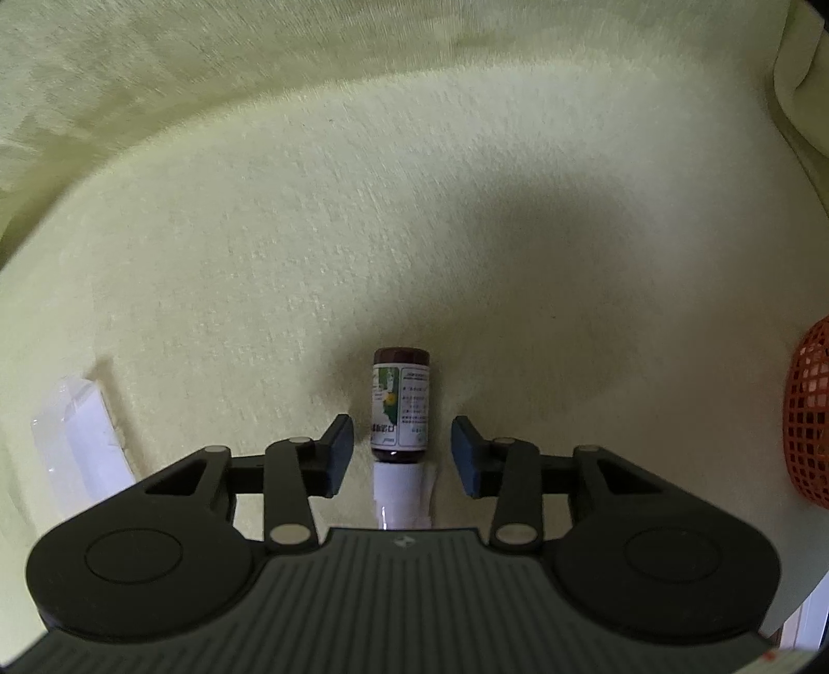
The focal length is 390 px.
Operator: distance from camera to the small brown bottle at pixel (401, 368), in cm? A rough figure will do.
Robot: 15 cm
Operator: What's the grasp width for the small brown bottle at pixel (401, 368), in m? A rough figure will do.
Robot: 0.02 m
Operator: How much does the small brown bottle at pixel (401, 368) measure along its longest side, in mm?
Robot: 45 mm
